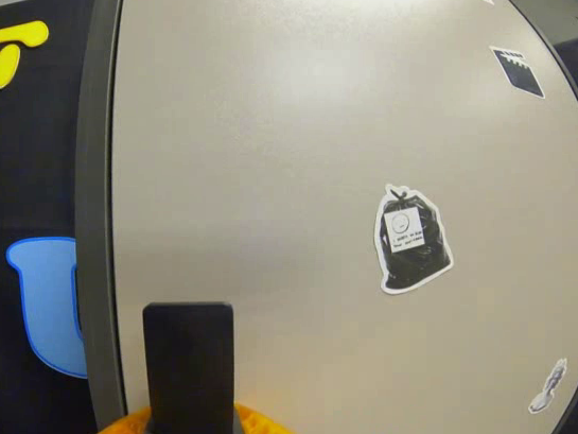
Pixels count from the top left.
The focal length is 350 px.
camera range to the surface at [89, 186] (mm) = 160
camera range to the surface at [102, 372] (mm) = 151
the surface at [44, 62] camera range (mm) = 507
